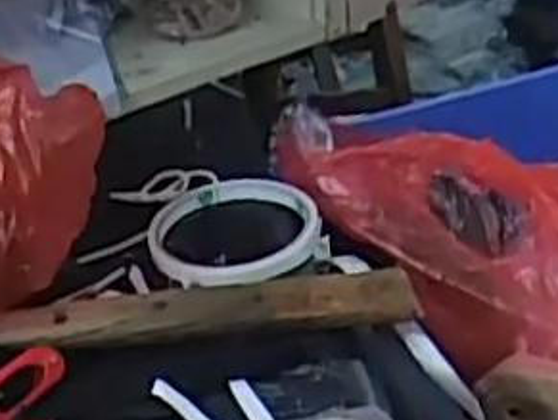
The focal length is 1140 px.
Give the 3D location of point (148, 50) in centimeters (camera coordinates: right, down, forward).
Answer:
(-8.6, -10.5, 75.3)

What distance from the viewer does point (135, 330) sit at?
49.2cm

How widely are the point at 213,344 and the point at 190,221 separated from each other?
0.118 m

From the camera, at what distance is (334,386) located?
1.578ft

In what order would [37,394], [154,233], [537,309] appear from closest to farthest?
[37,394], [154,233], [537,309]

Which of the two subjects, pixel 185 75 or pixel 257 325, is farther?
pixel 185 75

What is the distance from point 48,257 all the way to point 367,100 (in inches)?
51.04

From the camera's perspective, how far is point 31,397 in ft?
1.536

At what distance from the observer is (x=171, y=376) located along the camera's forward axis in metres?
0.484

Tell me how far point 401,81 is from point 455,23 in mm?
342

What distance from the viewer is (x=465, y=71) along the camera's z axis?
2.146m

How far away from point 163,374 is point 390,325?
0.105 metres

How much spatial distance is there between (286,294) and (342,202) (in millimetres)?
232

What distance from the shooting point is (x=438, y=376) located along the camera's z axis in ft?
1.717

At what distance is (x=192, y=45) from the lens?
30.07 inches

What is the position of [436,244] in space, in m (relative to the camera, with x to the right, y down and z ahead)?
(0.099, 0.022, 0.726)

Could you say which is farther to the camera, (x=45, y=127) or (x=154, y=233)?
(x=154, y=233)

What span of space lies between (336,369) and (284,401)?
0.105ft

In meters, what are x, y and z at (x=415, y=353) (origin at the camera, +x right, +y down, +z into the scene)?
(0.062, 0.066, 0.524)

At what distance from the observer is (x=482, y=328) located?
722 millimetres

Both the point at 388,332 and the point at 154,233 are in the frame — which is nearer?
the point at 388,332

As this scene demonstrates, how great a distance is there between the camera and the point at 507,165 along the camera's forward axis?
75.1cm

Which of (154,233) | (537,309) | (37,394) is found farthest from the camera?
(537,309)
